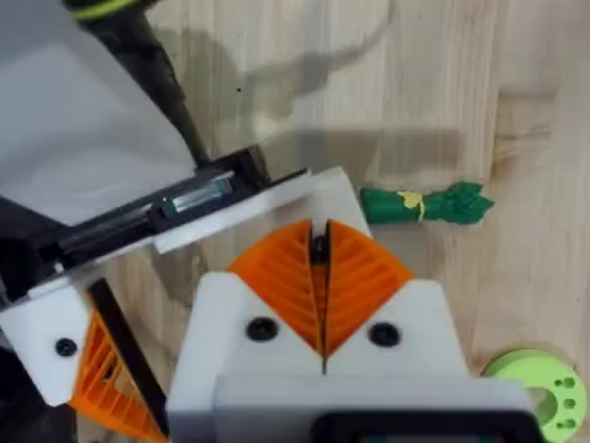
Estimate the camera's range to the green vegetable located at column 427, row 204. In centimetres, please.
35.3
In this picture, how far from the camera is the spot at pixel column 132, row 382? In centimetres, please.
22.5
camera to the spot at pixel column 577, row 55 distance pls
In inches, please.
13.5
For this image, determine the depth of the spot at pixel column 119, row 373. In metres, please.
0.235
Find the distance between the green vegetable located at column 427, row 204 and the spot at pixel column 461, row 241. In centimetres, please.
5.1
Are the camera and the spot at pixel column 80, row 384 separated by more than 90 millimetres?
yes
